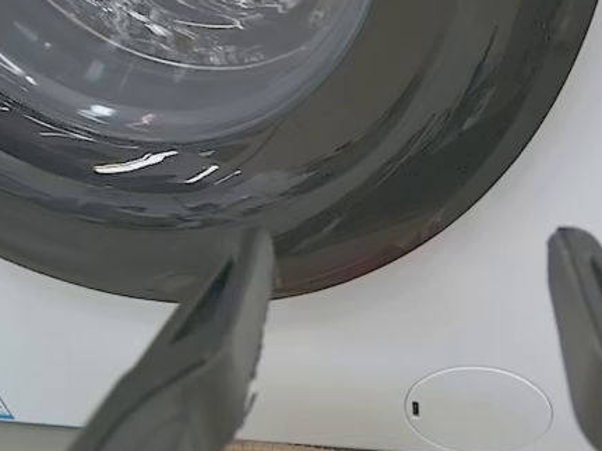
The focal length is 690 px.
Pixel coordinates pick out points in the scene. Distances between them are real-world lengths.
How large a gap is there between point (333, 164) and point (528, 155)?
0.105 m

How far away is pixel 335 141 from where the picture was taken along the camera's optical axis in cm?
35.6

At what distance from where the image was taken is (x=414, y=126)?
1.075 ft

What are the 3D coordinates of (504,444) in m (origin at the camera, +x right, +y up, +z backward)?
(0.158, -0.168, -0.545)

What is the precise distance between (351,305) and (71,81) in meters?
0.223

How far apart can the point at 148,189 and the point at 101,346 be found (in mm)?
188

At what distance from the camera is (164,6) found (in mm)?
395

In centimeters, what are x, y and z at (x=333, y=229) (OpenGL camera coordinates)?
(1.9, -0.2, -38.7)

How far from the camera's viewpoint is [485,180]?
1.110 feet

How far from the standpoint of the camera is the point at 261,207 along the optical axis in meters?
0.395

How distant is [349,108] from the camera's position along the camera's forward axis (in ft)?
1.121

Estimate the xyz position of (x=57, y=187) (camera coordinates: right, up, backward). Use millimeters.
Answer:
(-142, 24, -436)

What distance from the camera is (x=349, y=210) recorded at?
375 mm

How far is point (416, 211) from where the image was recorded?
14.25 inches

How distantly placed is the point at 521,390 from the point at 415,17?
12.22 inches

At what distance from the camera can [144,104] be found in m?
0.418

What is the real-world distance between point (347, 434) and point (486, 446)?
4.33 inches

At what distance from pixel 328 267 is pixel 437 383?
157 millimetres
